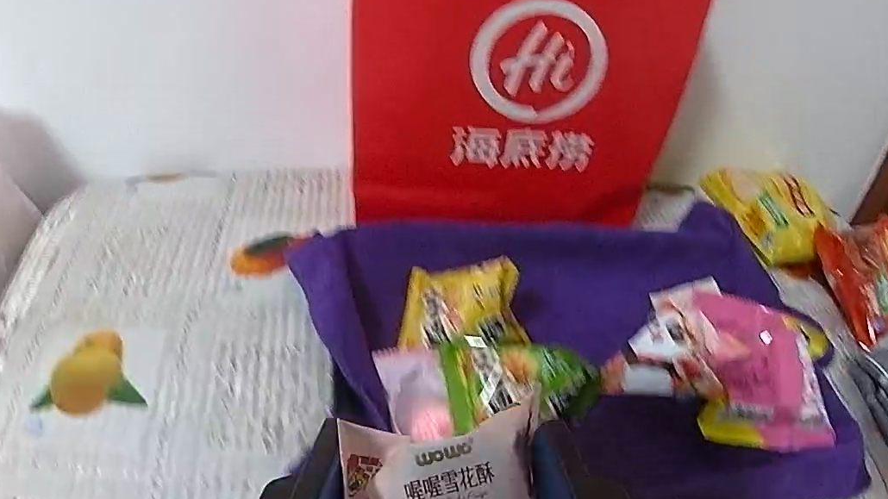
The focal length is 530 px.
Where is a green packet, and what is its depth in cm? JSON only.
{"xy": [487, 379], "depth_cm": 26.8}
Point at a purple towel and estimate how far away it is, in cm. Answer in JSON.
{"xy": [588, 282], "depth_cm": 38.0}
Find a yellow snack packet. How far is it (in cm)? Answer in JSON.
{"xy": [775, 208], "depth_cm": 41.0}
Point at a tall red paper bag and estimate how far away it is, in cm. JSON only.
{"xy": [526, 14], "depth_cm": 26.9}
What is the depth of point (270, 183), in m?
0.436
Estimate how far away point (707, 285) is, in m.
0.378
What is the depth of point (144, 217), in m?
0.390
